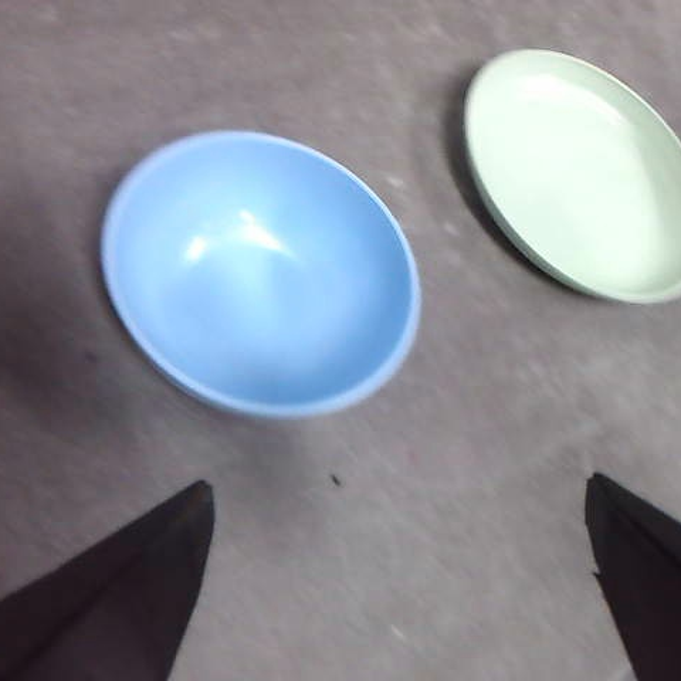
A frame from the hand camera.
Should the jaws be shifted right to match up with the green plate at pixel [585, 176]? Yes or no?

Yes.

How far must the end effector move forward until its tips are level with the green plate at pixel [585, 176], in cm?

Approx. 38.0 centimetres.

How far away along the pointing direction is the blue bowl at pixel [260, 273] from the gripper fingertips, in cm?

Approx. 21.5 centimetres.

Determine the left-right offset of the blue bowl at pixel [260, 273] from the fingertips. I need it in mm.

Left: 73 millimetres.

